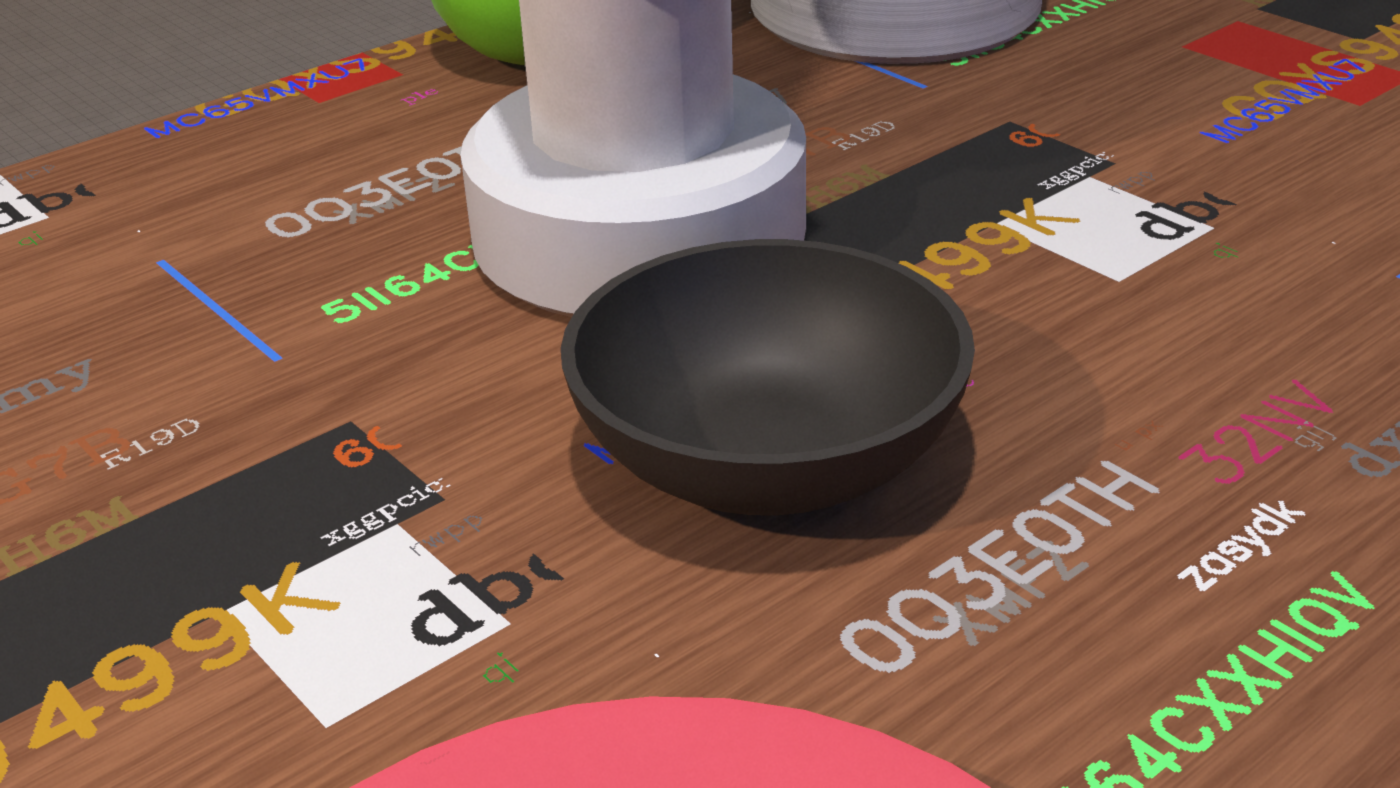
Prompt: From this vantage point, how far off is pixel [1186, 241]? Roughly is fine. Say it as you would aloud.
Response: four hundred thirty-eight millimetres

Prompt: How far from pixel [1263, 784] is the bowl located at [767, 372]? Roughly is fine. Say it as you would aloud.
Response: one hundred fifty millimetres

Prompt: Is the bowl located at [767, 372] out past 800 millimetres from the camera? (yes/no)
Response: no

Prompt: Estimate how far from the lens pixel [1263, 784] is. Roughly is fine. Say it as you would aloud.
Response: two hundred eighty-two millimetres

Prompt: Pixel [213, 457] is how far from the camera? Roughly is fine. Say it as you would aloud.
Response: three hundred seventy-two millimetres

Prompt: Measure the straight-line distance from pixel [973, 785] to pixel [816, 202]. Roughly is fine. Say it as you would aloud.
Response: two hundred thirty-four millimetres

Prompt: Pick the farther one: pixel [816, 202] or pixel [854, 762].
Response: pixel [816, 202]

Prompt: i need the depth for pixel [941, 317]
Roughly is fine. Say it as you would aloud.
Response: three hundred fifty-nine millimetres

